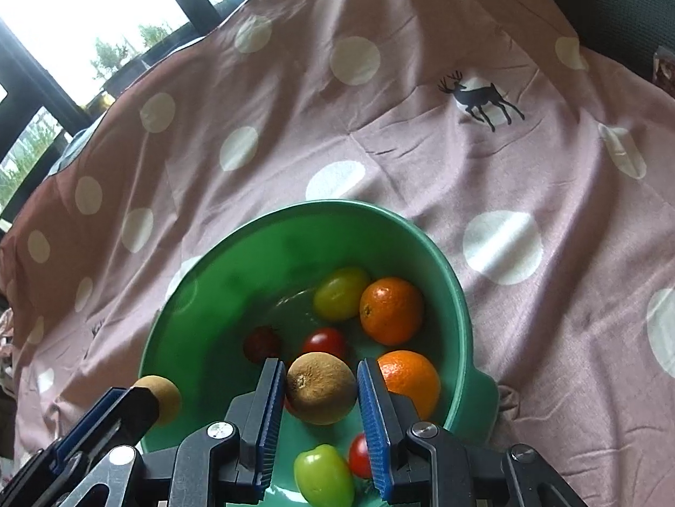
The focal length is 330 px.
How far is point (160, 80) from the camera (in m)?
0.426
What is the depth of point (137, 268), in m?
0.423
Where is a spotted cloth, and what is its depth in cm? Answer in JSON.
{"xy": [594, 225], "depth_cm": 18.6}
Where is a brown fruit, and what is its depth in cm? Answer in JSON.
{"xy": [318, 385], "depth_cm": 11.9}
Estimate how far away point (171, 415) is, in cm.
13.6
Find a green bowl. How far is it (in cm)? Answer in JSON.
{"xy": [262, 276], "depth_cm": 25.6}
